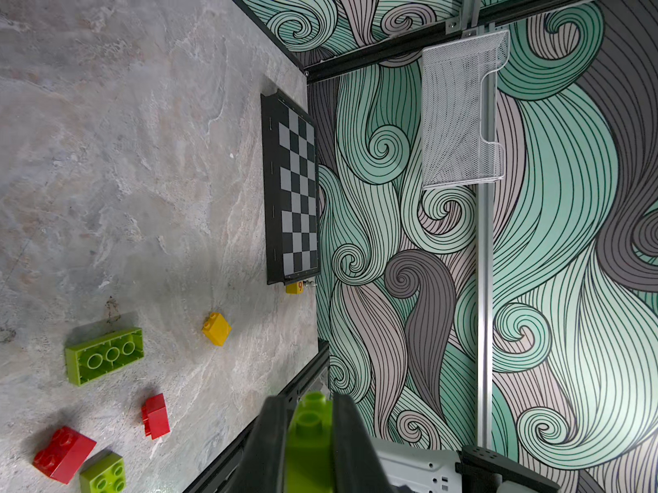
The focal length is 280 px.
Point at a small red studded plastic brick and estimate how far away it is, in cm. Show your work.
Location: (58, 461)
Edge pixels: (49, 444), (81, 465)
Apparent size = sqrt((81 - 49)^2 + (465 - 444)^2) = 38 px
Actual size: about 3.4 cm
Distance = focal length * actual size / apparent size = 280 * 3.4 / 38 = 25.1 cm
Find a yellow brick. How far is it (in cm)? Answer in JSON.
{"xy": [217, 329], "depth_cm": 42.1}
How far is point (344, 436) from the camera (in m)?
0.068
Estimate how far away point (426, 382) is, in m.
0.743
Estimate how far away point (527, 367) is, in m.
0.643
